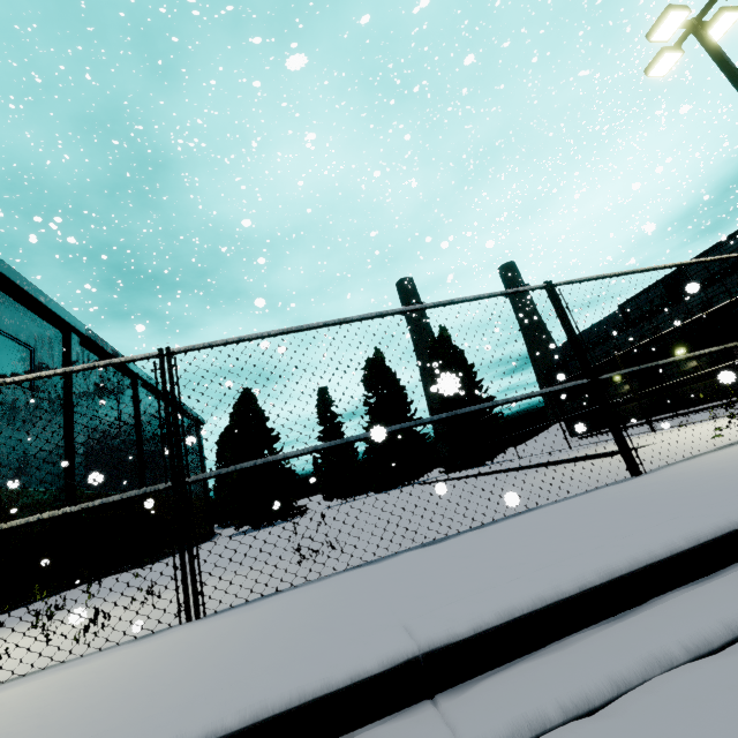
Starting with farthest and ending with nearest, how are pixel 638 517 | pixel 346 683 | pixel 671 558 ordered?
pixel 638 517 → pixel 671 558 → pixel 346 683

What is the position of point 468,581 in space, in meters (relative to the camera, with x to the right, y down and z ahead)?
(0.70, 1.48, 2.57)

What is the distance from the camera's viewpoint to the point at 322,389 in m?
37.6

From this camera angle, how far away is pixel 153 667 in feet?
8.75

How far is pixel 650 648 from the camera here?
164 centimetres

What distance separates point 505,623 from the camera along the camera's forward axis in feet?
6.24

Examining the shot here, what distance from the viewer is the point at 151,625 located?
4074 mm

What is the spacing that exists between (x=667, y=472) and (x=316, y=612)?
14.9ft

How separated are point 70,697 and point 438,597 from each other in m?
2.59

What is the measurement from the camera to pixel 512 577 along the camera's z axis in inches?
95.0

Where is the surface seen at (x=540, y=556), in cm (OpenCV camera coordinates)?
(126, 137, 271)

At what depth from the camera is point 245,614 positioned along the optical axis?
3438mm

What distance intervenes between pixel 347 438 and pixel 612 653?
10.3 feet

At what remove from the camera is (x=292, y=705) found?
1652 mm

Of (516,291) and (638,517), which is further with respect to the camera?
(516,291)

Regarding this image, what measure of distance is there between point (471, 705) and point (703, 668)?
38.4 inches

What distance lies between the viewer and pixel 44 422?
20344 mm

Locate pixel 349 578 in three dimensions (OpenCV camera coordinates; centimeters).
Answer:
(-19, 206, 363)

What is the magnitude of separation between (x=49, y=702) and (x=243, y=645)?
136 centimetres

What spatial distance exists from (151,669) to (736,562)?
389 centimetres

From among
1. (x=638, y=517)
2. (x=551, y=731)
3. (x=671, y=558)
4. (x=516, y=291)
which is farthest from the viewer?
(x=516, y=291)

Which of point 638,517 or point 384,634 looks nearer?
point 384,634

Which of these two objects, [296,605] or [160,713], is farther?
[296,605]
